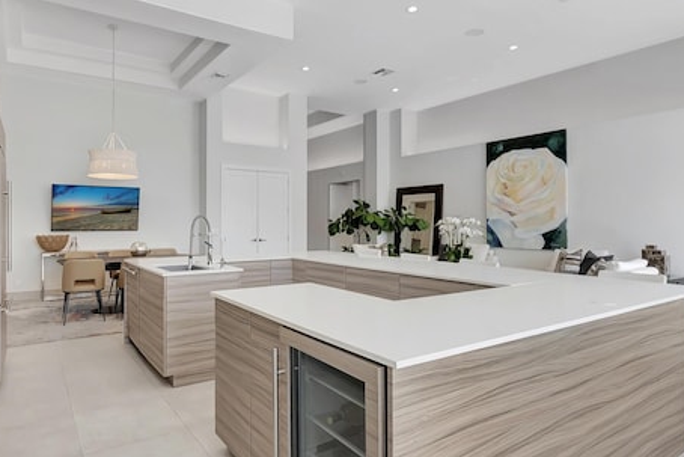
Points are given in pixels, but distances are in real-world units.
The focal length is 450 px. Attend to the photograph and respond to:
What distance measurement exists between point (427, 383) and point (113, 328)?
14.7 feet

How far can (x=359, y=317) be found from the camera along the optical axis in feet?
5.46

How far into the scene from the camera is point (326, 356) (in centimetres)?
144

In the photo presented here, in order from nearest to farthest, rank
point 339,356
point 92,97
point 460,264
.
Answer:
point 339,356
point 460,264
point 92,97

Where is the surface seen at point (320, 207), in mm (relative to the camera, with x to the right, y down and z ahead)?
(-599, -538, 11443)

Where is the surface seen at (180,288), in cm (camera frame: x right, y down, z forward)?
(-120, 44, 318)

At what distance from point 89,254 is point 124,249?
622 millimetres

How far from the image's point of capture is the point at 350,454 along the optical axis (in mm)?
1525

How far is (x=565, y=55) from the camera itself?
646 centimetres

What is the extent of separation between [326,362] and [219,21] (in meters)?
3.74

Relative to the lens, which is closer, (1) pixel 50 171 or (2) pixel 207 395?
(2) pixel 207 395

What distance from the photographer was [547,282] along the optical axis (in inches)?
108

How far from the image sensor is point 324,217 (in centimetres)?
1128

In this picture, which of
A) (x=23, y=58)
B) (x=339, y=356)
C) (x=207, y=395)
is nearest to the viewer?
(x=339, y=356)

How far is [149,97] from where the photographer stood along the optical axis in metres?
6.97

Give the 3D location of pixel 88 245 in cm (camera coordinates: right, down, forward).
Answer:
(-397, 26, 657)

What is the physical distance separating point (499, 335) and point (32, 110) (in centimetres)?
713

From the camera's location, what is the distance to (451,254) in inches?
159

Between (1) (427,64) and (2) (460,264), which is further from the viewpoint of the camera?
(1) (427,64)

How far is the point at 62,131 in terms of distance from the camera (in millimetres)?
6336

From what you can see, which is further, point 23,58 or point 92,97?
point 92,97

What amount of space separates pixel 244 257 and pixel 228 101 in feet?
13.0

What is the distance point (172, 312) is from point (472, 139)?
21.9 feet
